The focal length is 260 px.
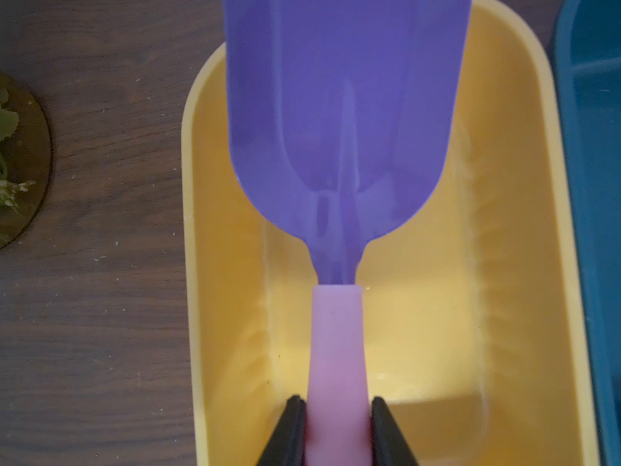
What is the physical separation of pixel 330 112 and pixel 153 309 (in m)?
0.189

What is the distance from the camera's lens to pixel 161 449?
192mm

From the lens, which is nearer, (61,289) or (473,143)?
(473,143)

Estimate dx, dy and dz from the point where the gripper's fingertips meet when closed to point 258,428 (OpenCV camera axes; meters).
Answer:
(-0.038, 0.053, 0.058)

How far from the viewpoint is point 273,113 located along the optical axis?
9.3cm

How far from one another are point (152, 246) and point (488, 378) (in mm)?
244

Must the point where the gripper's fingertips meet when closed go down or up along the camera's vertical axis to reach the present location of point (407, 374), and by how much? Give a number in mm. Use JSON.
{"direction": "down", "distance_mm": 31}

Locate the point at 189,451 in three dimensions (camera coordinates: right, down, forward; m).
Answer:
(-0.085, 0.145, 0.187)

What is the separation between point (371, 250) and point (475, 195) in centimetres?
7.1

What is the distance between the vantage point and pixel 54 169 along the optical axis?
229 mm

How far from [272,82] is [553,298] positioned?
135 mm

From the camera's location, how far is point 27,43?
241 mm

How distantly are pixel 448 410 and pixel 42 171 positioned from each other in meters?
0.340

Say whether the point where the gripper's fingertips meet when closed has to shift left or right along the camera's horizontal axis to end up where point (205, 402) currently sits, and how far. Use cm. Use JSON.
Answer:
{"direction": "left", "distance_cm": 5.6}

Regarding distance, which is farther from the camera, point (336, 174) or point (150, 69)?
point (150, 69)

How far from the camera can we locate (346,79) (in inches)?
3.40

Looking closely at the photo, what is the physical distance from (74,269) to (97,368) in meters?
0.073

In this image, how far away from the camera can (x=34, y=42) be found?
24.0cm

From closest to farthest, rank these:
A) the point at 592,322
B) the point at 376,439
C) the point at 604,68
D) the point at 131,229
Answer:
the point at 376,439
the point at 592,322
the point at 604,68
the point at 131,229

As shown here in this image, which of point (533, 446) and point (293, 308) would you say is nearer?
point (533, 446)

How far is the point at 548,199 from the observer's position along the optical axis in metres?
0.100

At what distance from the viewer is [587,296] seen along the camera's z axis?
91mm

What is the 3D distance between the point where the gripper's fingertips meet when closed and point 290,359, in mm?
88

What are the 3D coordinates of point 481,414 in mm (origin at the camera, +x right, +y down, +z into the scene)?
(105, 104, 147)

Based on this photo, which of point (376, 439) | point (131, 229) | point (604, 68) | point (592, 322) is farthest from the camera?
point (131, 229)

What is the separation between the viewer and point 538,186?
10.4 centimetres

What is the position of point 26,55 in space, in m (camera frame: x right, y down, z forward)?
(-0.231, -0.137, 0.241)
